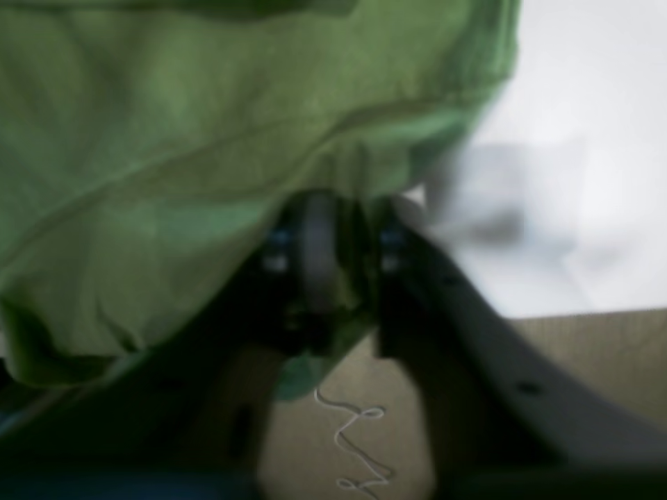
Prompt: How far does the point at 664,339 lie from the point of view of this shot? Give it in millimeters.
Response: 768

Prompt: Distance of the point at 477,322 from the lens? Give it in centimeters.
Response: 6.8

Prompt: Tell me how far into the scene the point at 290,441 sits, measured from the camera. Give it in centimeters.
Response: 116.5

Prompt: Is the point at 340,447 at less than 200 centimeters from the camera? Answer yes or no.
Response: yes

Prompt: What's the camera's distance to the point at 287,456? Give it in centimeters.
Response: 119.8

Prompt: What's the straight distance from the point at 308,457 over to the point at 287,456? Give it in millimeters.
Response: 67

